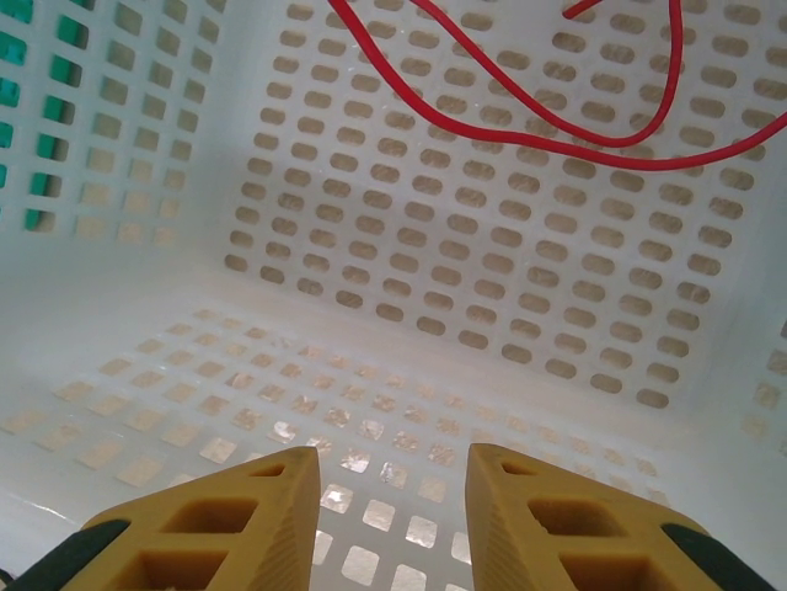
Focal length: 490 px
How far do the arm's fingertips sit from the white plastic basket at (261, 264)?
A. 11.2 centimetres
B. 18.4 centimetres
A

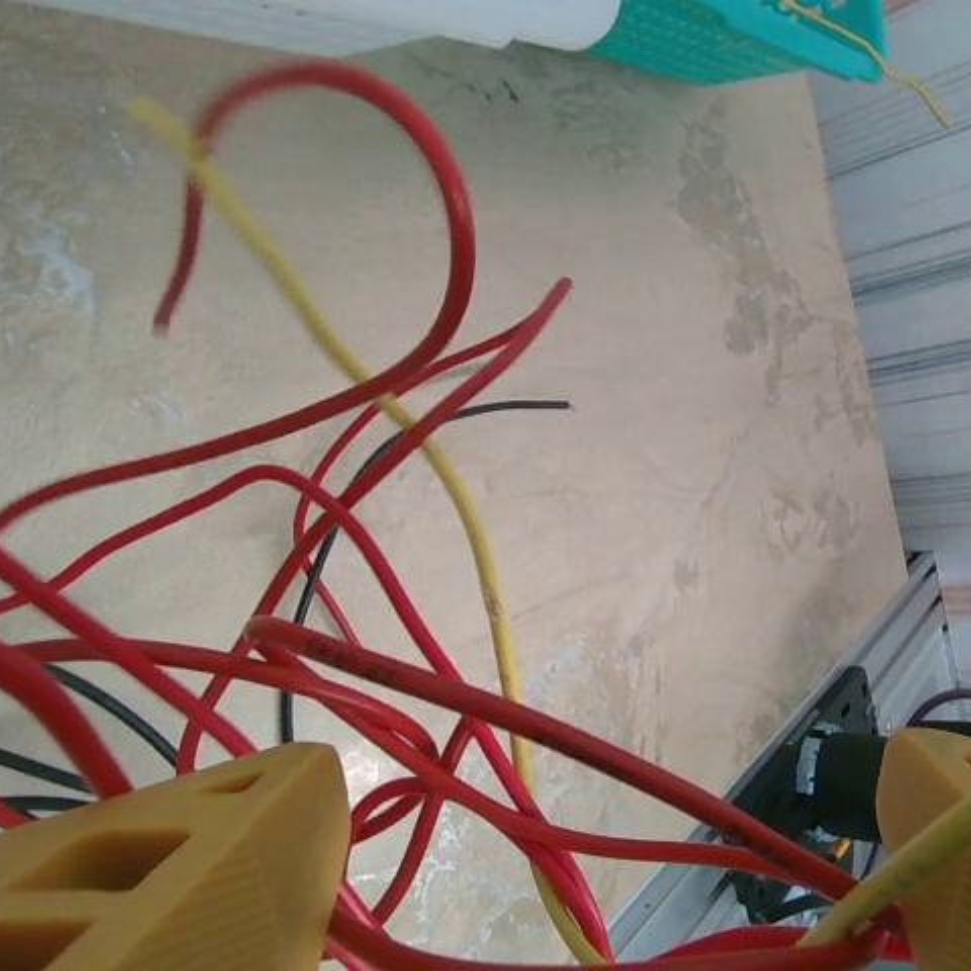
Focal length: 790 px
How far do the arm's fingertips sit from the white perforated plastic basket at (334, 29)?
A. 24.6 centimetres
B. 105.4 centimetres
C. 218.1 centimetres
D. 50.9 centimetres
A

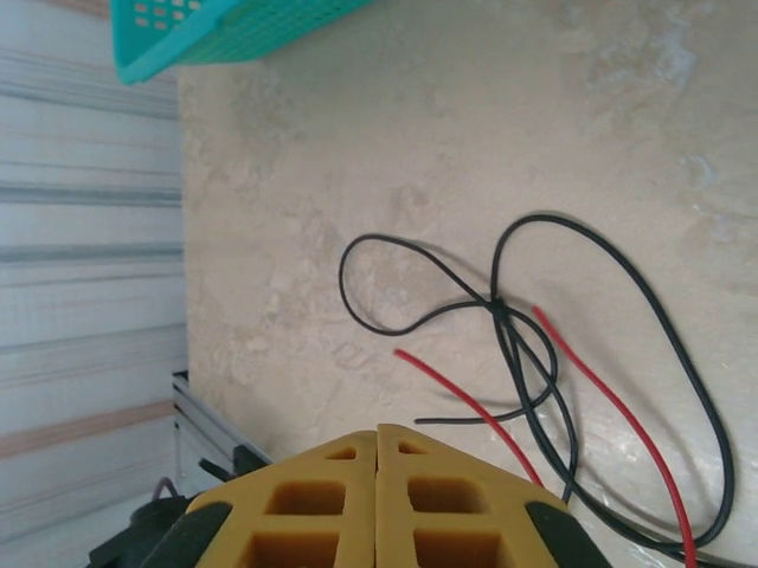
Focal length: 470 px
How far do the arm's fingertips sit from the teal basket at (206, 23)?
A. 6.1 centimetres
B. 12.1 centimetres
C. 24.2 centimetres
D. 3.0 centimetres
C

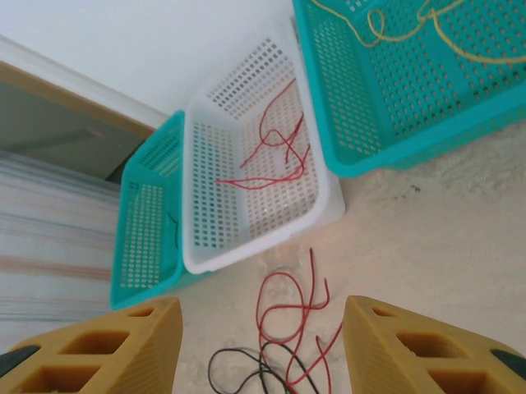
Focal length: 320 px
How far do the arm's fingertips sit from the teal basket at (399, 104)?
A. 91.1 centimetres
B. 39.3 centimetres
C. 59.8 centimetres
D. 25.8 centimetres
B

